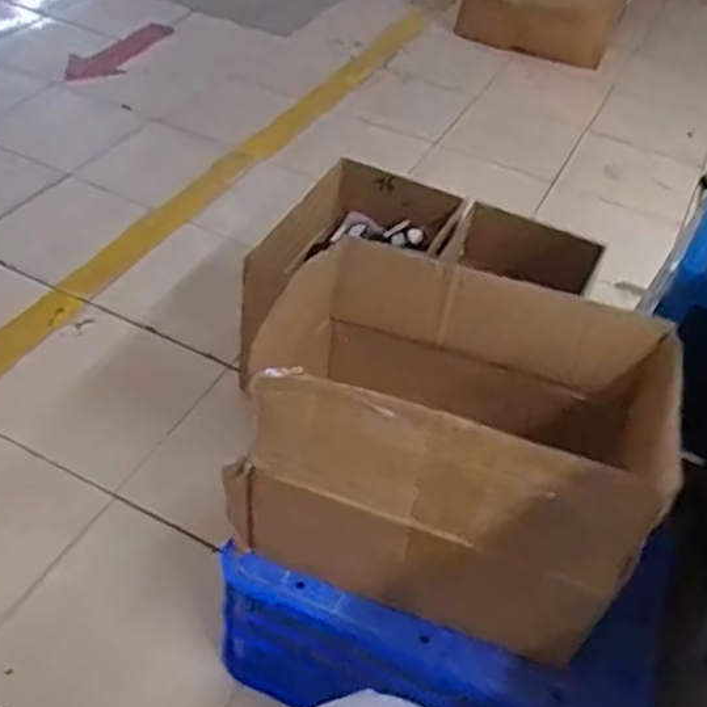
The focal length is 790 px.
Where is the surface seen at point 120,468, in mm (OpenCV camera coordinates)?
(-450, 222, 1523)

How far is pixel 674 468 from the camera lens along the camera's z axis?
816 mm

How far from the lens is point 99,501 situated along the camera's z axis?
147.5cm

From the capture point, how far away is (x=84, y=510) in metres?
1.461

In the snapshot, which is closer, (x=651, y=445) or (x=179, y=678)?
(x=651, y=445)

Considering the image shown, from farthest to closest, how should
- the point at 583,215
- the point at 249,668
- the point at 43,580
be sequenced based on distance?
the point at 583,215 → the point at 43,580 → the point at 249,668

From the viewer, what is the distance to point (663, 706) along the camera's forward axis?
1.286 metres

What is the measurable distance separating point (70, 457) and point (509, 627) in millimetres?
902

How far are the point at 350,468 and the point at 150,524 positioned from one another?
528mm

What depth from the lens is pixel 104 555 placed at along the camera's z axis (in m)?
1.301

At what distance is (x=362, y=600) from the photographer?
1045 mm

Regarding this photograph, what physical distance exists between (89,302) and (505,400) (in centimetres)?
107.5

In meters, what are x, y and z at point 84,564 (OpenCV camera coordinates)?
(-0.444, 0.349, 1.304)

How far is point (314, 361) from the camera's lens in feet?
3.585

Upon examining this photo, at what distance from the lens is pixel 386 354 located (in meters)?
1.124

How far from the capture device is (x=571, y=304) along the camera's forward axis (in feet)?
3.429

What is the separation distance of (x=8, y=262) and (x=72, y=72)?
0.609m

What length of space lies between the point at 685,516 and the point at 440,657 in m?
0.390

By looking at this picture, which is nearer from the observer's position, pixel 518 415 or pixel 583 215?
pixel 518 415

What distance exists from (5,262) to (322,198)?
0.953 metres

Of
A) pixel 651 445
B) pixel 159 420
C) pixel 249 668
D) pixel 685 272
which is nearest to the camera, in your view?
pixel 651 445

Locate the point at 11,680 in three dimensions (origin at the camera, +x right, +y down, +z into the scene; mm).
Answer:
(-546, 521, 1256)

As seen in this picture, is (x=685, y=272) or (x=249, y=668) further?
(x=249, y=668)
